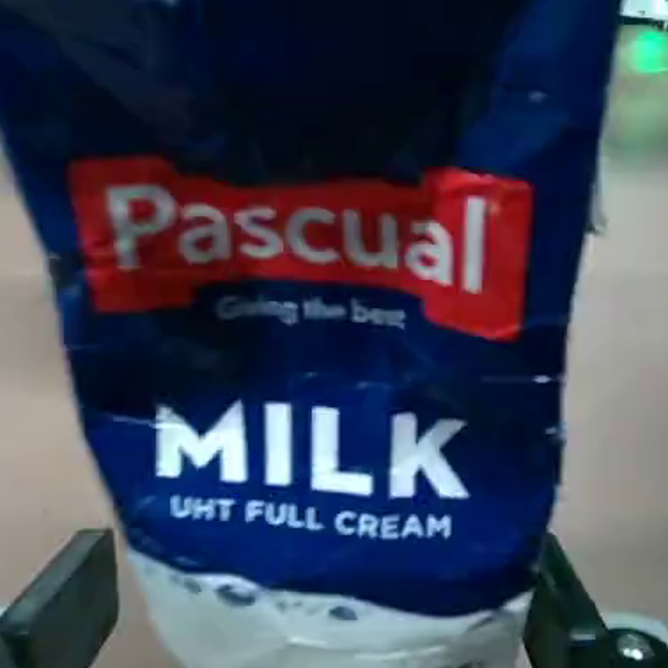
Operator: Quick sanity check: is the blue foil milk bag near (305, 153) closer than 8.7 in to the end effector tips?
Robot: yes
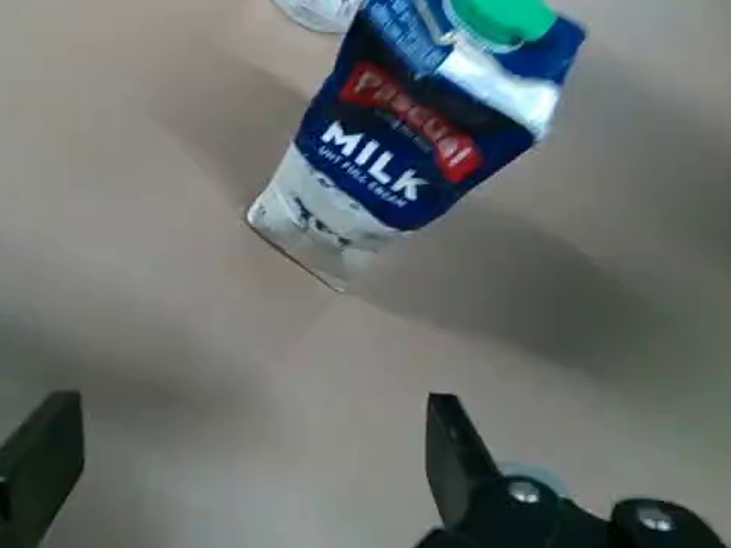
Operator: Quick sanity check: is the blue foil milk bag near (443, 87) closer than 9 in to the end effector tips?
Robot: yes
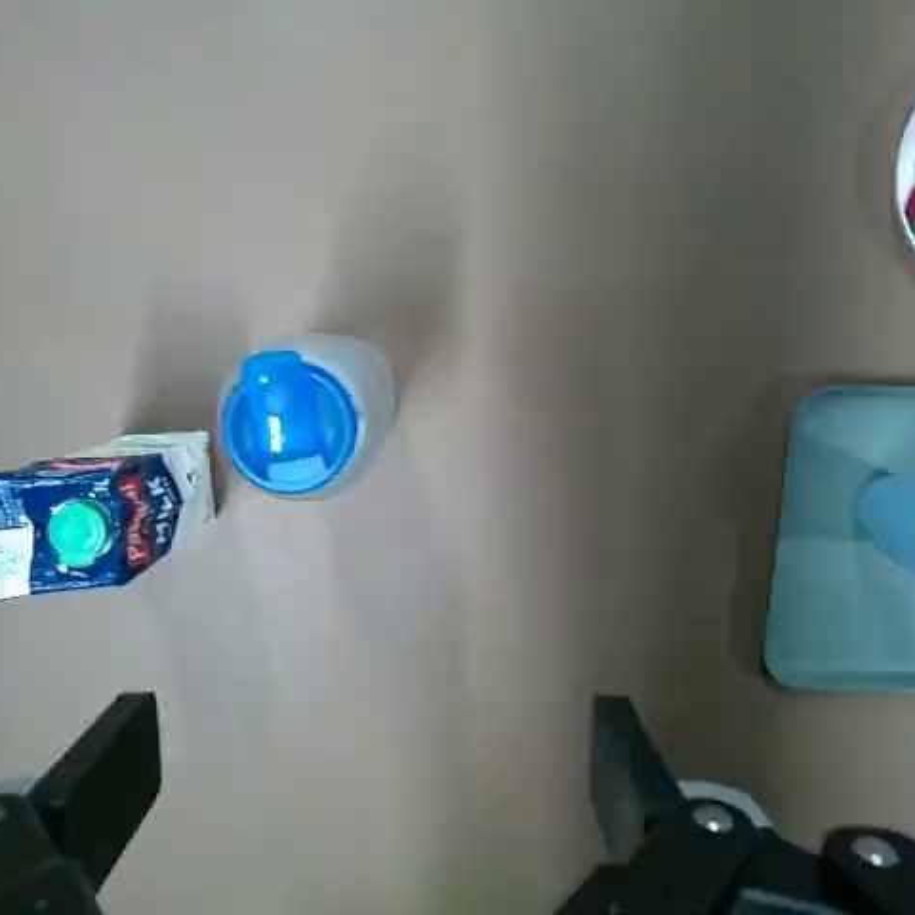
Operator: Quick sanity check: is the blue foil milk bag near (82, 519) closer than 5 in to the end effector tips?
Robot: no
